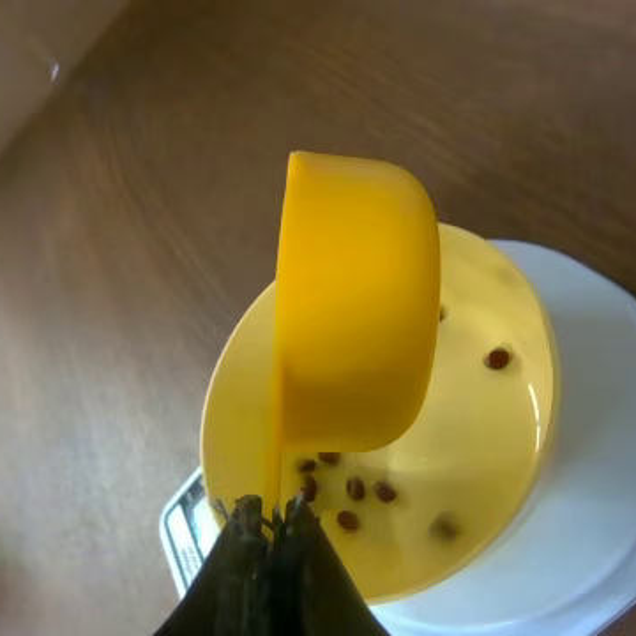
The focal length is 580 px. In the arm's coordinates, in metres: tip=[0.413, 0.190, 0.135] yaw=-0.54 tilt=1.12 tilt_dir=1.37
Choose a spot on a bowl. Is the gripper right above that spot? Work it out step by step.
Bowl: at (499, 424)
Spot straight below the gripper: (424, 581)
Offset right in the picture: about 0.017 m
Offset up in the picture: about 0.050 m
Picture right, in the arm's axes = (cos(yaw), sin(yaw)) = (cos(-0.54), sin(-0.54)) = (0.858, -0.514)
Picture up, in the arm's axes = (-sin(yaw), cos(yaw)) = (0.514, 0.858)
Move = offset right * picture right + offset up * picture up = 0.017 * (0.858, -0.514) + 0.050 * (0.514, 0.858) = (0.040, 0.034) m
Target = tip + move = (0.413, 0.190) + (0.040, 0.034) = (0.453, 0.224) m
Distance to move = sqrt(0.040^2 + 0.034^2) = 0.052 m
Lined up (within 0.02 m)? 0.052 >= 0.02, so no
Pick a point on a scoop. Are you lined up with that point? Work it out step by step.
Scoop: at (355, 318)
Spot straight below the gripper: (424, 581)
Offset right in the picture: about 0.020 m (measured parallel to the ground, though from here the point appears left of the landing spot)
Offset up in the picture: about 0.032 m
Picture right, in the arm's axes = (cos(yaw), sin(yaw)) = (cos(-0.54), sin(-0.54)) = (0.858, -0.514)
Picture up, in the arm's axes = (-sin(yaw), cos(yaw)) = (0.514, 0.858)
Move = offset right * picture right + offset up * picture up = 0.020 * (0.858, -0.514) + 0.032 * (0.514, 0.858) = (0.034, 0.017) m
Target = tip + move = (0.413, 0.190) + (0.034, 0.017) = (0.447, 0.207) m
Distance to move = sqrt(0.034^2 + 0.017^2) = 0.038 m
Lined up (within 0.02 m)? 0.038 >= 0.02, so no
